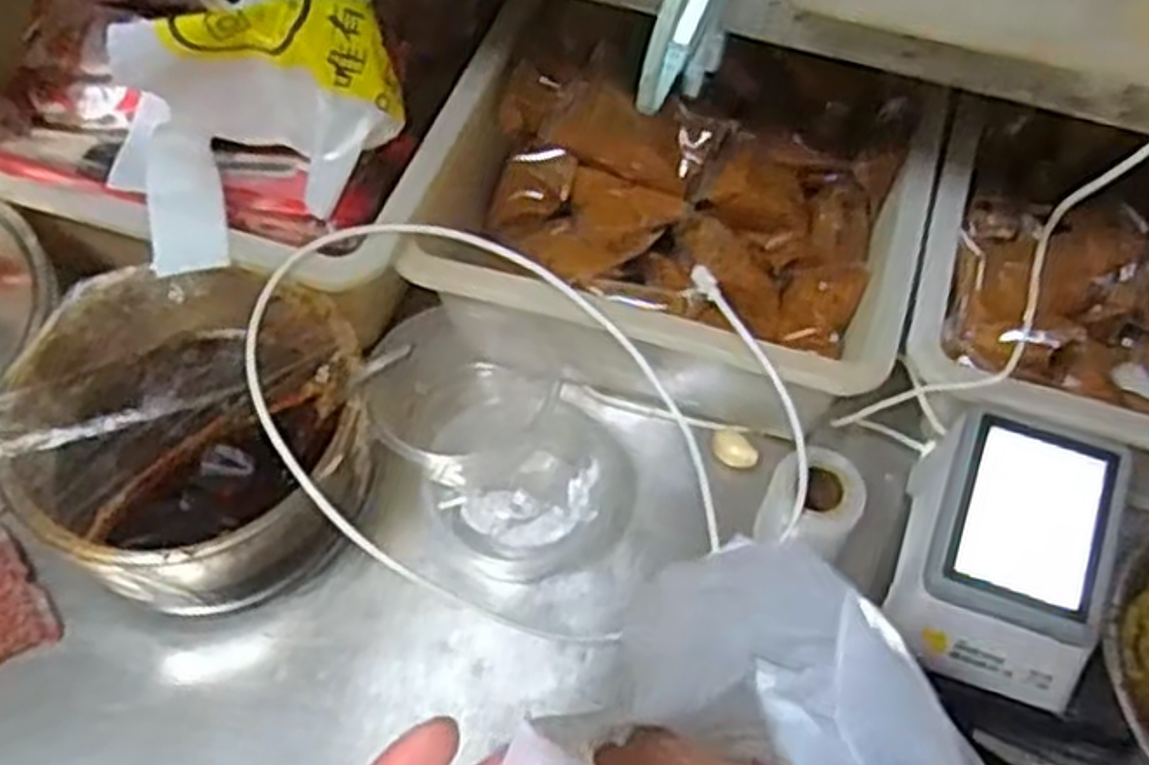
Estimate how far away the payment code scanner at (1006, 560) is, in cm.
59.4
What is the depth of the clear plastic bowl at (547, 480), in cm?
65.4
